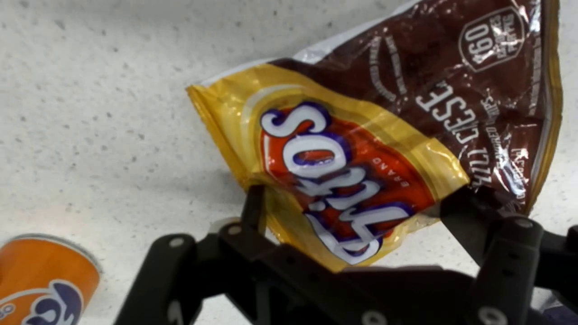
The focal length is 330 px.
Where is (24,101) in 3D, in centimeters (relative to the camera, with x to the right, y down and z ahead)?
(-11.4, -2.5, 14.1)

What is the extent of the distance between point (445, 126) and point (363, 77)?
35 millimetres

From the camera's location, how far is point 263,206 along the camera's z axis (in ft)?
0.442

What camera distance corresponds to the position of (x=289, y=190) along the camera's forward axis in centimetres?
13.6

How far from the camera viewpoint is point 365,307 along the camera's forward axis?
72 mm

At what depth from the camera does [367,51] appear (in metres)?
0.115

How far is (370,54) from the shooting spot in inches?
4.54

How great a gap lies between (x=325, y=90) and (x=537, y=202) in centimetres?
14.1

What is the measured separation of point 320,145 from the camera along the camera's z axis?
0.123 metres

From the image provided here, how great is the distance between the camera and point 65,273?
0.181 m

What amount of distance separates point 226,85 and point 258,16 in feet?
0.092

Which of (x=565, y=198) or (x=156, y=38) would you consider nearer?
(x=156, y=38)

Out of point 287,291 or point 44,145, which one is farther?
point 44,145

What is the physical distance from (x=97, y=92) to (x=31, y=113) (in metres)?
0.034

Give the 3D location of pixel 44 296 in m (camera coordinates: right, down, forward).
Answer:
(-0.125, 0.070, 0.167)

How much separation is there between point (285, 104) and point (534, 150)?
96 millimetres

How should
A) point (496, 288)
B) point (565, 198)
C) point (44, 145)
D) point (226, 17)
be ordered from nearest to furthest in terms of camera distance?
point (496, 288) → point (226, 17) → point (44, 145) → point (565, 198)

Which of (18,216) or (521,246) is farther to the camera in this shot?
(18,216)

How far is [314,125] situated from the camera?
12.2 centimetres

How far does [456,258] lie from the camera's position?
205 mm

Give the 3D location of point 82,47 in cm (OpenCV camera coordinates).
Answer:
(-8.1, -4.3, 12.7)

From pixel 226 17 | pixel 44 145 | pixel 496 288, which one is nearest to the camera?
pixel 496 288

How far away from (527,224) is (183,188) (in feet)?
0.485
